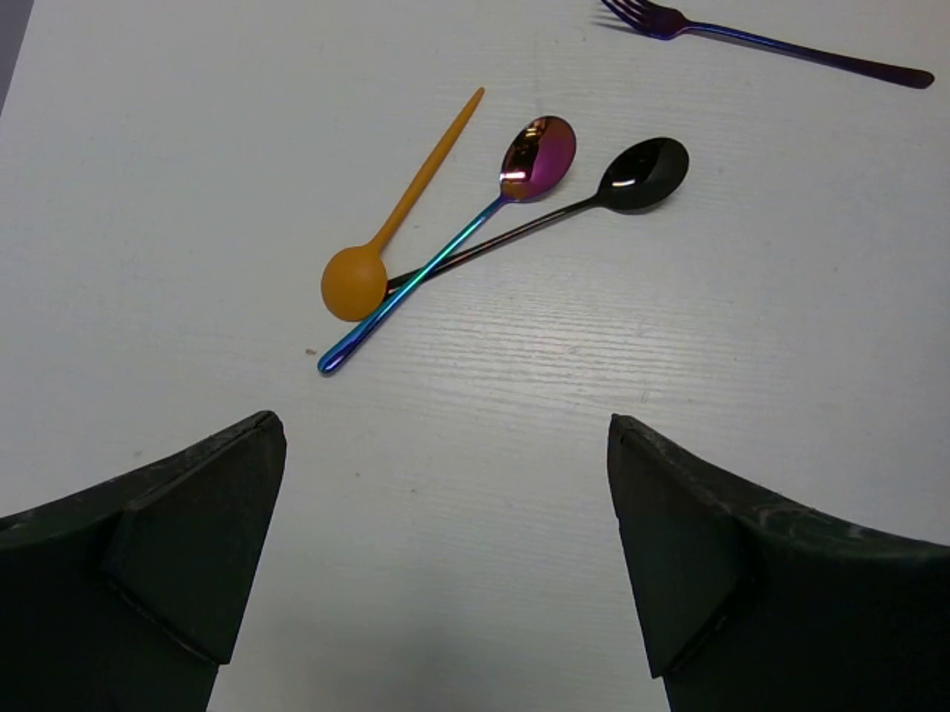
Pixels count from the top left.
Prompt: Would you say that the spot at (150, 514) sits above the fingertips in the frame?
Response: No.

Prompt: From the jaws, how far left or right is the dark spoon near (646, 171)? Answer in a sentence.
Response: My estimate is 110 millimetres right.

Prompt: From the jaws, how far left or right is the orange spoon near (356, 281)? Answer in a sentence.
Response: My estimate is 59 millimetres left.

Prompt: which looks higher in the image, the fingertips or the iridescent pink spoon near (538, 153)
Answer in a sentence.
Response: In the image, the iridescent pink spoon near (538, 153) appears higher than the fingertips.

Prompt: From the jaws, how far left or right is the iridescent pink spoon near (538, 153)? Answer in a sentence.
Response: My estimate is 47 millimetres right.

